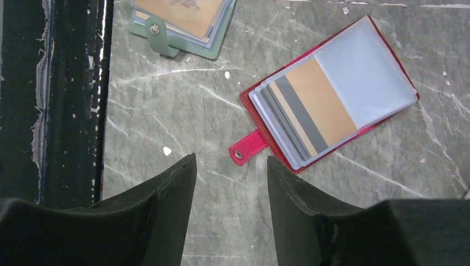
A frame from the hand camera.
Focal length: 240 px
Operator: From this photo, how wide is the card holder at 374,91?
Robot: Approximately 9.7 cm.
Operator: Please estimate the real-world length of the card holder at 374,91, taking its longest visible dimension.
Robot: Approximately 18.7 cm.
